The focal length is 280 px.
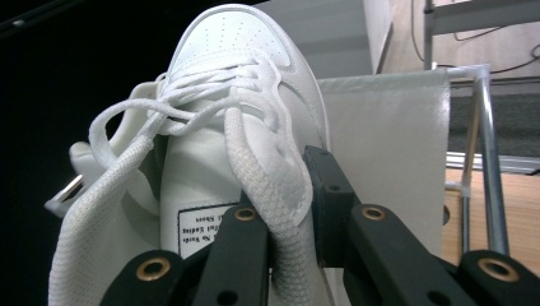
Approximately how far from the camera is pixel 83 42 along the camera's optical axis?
1067 millimetres

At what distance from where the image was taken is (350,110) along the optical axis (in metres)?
0.30

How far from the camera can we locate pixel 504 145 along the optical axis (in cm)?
113.9

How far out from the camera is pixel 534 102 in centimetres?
124.3

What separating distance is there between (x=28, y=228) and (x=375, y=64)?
1847mm

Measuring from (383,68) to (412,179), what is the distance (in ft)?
6.08

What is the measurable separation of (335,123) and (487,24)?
1.54 metres

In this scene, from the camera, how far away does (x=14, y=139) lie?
91.7 cm

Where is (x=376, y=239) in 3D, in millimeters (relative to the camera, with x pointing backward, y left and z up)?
(-61, -24, -19)

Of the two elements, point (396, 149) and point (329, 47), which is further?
point (329, 47)

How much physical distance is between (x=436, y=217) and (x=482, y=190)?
258mm

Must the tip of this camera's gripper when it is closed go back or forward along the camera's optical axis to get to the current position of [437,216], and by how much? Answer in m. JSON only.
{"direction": "forward", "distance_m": 0.074}

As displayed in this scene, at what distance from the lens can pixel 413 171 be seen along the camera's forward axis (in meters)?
0.22

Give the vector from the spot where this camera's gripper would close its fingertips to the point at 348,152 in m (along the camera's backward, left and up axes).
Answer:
(-0.148, -0.065, 0.007)

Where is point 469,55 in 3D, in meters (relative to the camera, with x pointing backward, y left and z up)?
(-1.629, -1.186, 0.575)

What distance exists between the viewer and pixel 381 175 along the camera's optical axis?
0.747ft

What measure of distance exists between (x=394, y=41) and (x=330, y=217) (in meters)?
2.33

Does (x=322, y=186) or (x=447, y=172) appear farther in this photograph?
(x=447, y=172)

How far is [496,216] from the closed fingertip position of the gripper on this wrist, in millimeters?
147

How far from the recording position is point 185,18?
1308 mm

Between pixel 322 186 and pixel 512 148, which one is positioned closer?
pixel 322 186

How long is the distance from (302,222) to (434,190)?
166 mm

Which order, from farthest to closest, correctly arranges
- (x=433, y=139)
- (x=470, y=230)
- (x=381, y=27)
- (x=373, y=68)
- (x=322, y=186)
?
(x=381, y=27), (x=373, y=68), (x=470, y=230), (x=433, y=139), (x=322, y=186)

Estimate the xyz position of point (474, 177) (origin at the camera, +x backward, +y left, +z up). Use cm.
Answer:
(-39.1, -29.2, -3.6)

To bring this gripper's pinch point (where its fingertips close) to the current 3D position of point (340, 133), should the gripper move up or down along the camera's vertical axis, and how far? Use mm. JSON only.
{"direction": "up", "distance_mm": 26}

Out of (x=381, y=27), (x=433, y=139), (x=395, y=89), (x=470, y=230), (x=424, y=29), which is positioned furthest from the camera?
(x=381, y=27)

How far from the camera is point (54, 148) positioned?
1.01 meters
